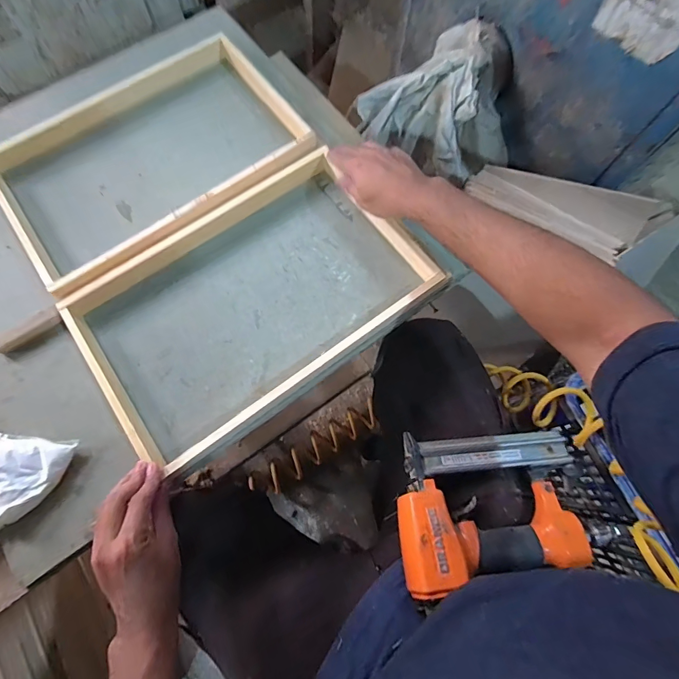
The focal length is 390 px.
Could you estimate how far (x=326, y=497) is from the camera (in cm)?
85.9

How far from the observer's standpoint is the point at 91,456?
432 millimetres

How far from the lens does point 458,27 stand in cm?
60.4

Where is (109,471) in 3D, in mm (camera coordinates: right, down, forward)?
(-250, 142, 427)

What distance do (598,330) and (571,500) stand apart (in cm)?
25.9

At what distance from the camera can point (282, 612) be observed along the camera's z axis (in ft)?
1.57

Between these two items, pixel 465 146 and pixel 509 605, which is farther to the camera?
pixel 465 146

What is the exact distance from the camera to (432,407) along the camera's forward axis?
521mm

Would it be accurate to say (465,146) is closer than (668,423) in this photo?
No

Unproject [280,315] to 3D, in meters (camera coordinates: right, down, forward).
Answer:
(-0.073, -0.030, 0.485)

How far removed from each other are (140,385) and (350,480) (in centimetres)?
55.7

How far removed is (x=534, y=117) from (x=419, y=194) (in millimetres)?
367

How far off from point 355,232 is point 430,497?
0.33 metres

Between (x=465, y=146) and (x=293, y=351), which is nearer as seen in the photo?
(x=293, y=351)

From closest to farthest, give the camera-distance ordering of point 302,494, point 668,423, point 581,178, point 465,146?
point 668,423
point 581,178
point 465,146
point 302,494

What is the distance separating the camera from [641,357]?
0.910 ft

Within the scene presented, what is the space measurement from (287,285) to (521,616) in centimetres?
40.1

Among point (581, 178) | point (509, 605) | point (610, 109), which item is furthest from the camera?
point (581, 178)

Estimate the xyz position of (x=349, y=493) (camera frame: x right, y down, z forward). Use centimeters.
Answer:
(2.0, 33.5, 87.3)

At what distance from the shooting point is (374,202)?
0.44 m

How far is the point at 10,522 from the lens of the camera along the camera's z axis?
404mm

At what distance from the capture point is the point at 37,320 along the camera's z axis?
0.45 metres

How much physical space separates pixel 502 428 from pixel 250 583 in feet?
1.20
